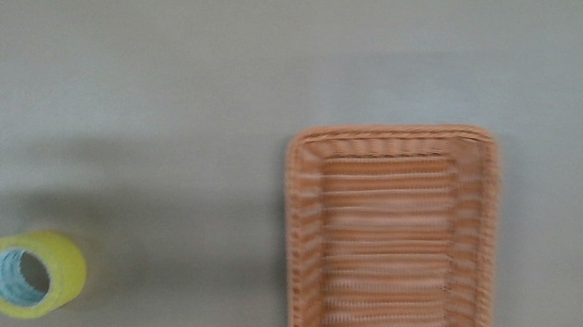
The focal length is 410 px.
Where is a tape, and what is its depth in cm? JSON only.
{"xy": [44, 268], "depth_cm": 55.4}
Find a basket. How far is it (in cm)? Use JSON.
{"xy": [390, 204], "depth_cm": 53.3}
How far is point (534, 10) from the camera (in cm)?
49.5
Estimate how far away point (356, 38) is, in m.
0.51
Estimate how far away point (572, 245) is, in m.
0.54
